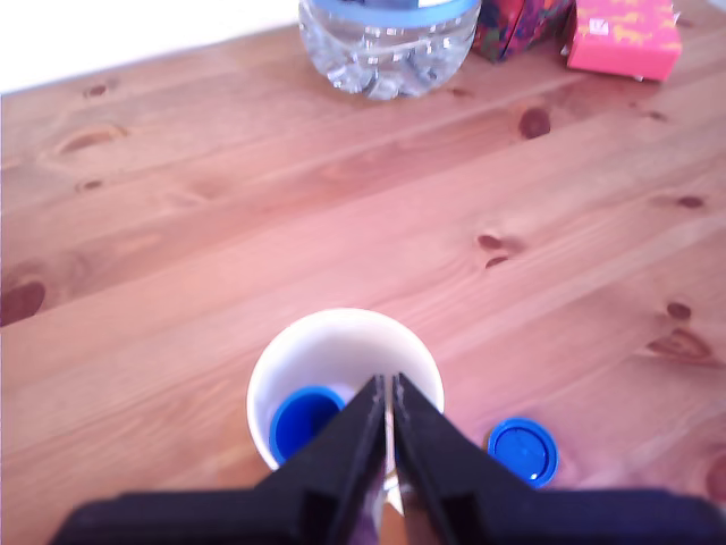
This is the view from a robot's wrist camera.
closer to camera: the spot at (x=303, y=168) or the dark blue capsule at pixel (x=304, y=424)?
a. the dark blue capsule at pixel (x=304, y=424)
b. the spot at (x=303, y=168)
a
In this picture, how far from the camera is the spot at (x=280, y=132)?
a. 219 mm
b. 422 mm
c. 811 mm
b
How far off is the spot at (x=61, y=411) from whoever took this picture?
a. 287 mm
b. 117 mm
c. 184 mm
a
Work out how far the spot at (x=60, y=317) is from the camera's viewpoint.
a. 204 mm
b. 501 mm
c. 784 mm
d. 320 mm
d
